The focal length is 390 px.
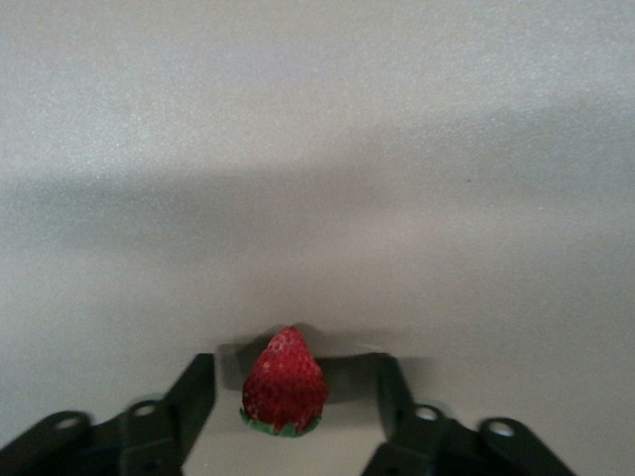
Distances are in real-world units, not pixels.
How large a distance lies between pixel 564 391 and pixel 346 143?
127 mm

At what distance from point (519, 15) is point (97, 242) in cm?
16.6

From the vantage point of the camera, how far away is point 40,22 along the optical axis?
0.423 ft

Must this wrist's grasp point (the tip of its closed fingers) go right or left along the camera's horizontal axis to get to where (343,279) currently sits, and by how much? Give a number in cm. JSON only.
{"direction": "right", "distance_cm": 1.9}

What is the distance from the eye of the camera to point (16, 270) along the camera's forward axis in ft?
0.500

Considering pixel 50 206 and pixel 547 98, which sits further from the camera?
pixel 50 206

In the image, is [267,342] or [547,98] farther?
[267,342]

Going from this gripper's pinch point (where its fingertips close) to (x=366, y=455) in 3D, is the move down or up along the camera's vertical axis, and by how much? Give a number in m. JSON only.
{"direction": "down", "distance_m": 0.028}

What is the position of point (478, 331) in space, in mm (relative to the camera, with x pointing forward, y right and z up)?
(145, 60, -34)

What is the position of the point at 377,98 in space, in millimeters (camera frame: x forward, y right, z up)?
(128, 19, 48)

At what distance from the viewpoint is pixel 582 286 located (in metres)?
0.138

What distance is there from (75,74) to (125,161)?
0.107ft

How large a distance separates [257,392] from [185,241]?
0.061 m

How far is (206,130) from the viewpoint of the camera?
0.134 m

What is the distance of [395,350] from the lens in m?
0.149

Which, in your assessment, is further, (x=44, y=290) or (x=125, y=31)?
(x=44, y=290)

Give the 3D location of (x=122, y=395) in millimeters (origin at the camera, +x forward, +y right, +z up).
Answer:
(163, -85, -66)

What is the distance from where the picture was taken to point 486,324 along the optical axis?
0.144 m

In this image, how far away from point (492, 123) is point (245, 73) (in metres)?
0.084

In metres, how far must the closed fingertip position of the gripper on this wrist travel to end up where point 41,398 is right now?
0.112

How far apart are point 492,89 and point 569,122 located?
28mm

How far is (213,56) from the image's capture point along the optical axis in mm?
128

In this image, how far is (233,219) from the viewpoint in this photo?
14.1 cm

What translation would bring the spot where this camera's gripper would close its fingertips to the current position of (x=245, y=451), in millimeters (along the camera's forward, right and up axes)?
(2, -22, -29)

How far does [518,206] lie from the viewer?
13.3cm
